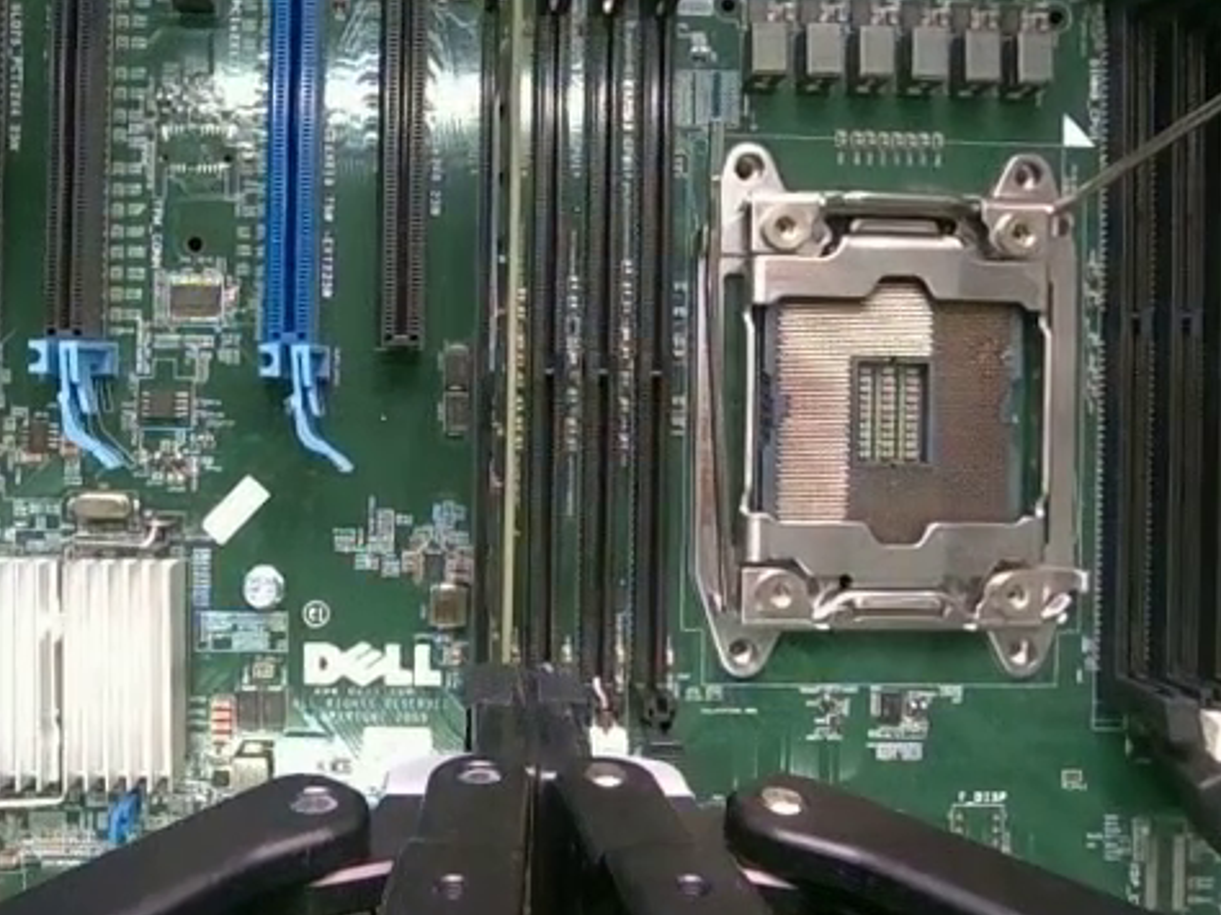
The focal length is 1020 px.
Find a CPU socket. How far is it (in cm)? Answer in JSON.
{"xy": [884, 359], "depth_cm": 19.6}
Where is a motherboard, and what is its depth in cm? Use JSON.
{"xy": [511, 212], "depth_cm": 19.2}
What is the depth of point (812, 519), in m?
0.195
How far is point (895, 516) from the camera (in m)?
0.196
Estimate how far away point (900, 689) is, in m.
0.199
